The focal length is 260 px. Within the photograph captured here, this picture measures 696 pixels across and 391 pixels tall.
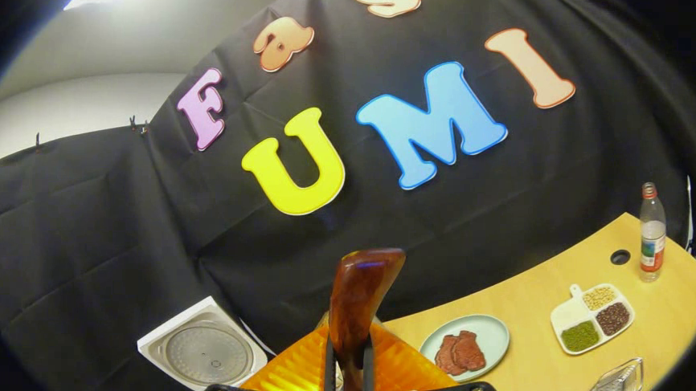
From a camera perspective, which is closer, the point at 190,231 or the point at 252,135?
the point at 252,135

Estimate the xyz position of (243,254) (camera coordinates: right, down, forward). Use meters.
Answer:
(-0.418, 0.265, 0.954)

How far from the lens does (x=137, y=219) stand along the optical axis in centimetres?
89.7

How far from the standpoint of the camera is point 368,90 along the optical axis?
70.5 cm

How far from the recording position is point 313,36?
2.340 ft

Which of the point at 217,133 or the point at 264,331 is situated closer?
the point at 217,133

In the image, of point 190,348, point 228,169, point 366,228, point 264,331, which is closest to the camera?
point 190,348

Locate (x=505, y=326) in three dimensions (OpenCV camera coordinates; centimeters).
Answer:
(33.3, 30.3, 40.0)

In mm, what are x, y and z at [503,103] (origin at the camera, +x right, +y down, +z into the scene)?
(429, -298, 582)

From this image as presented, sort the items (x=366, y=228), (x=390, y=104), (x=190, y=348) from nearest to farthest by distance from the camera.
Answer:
(x=190, y=348) → (x=390, y=104) → (x=366, y=228)

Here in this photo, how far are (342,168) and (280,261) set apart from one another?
1.493 feet

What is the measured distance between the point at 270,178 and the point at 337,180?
0.237 metres

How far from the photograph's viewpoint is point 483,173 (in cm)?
64.9

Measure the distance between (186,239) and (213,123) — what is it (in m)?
0.646

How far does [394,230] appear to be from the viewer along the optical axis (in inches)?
30.22

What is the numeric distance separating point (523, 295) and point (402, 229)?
41.8 cm

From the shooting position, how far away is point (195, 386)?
1.070ft

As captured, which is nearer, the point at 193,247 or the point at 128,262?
the point at 128,262

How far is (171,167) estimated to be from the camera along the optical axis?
1.021 m

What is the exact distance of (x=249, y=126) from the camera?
0.840 m

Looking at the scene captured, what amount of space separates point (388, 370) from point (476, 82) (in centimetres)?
76.4

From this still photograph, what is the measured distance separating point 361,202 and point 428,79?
1.524 ft

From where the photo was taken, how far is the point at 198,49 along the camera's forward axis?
1.751 meters
